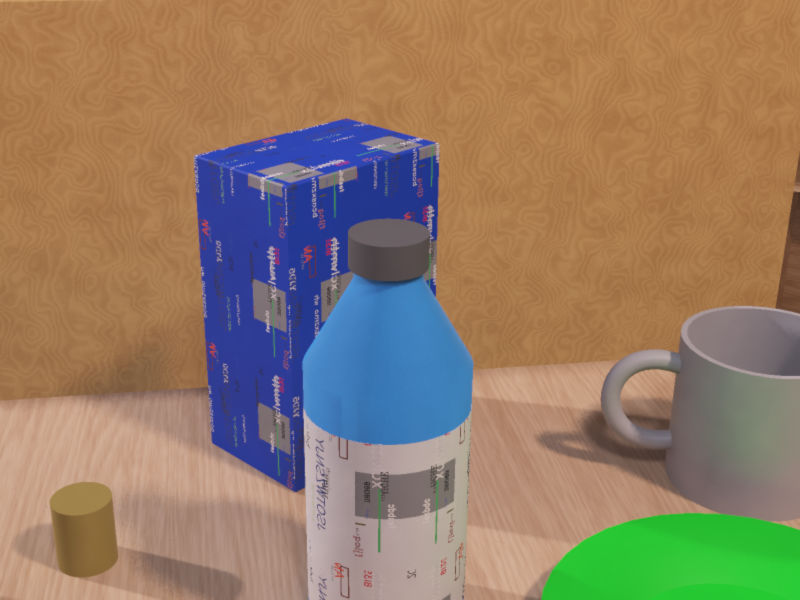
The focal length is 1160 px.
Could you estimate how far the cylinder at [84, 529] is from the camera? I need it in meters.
roughly 0.504 m
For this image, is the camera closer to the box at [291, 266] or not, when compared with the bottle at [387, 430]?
no
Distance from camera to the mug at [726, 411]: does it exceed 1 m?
no
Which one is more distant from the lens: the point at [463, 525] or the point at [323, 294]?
the point at [323, 294]
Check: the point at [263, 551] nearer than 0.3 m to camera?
no
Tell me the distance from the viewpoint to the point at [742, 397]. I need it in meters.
roughly 0.537 m
